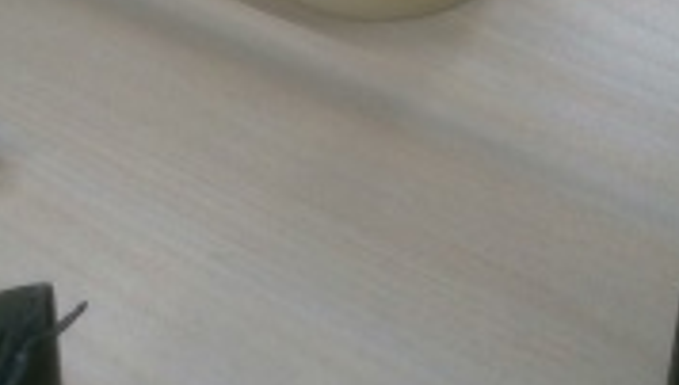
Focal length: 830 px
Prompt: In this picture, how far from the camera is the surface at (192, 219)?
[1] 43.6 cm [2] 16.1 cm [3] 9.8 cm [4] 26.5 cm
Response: [2] 16.1 cm

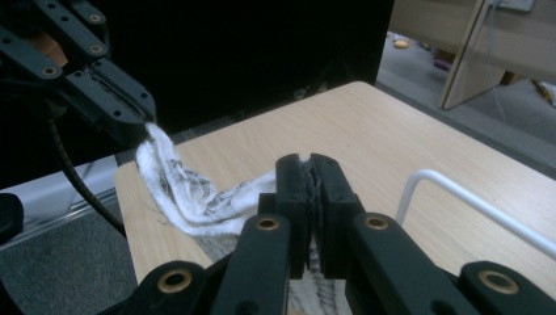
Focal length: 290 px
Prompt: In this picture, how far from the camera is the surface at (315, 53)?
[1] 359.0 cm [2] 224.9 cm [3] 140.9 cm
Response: [3] 140.9 cm

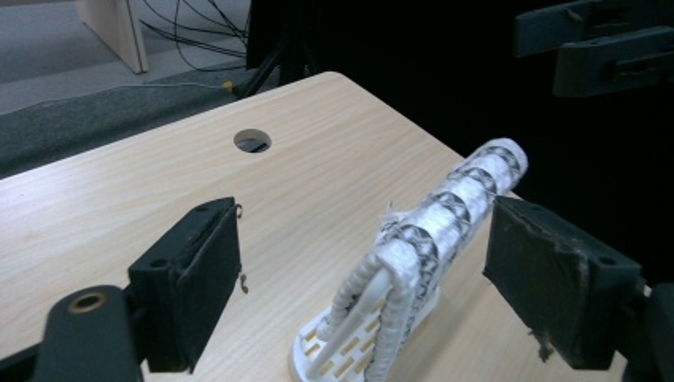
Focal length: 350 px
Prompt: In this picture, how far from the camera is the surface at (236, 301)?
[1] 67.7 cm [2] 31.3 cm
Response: [2] 31.3 cm

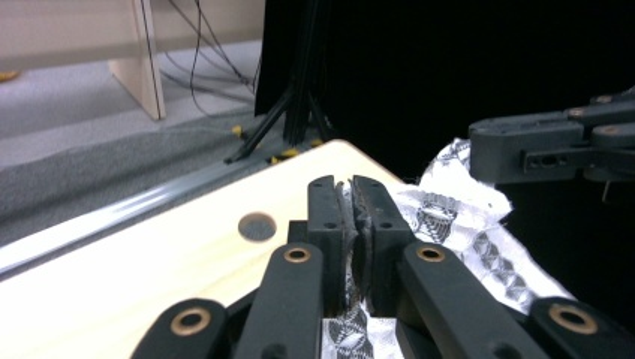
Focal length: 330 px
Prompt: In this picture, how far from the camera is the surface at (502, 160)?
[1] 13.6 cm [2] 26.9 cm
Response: [1] 13.6 cm

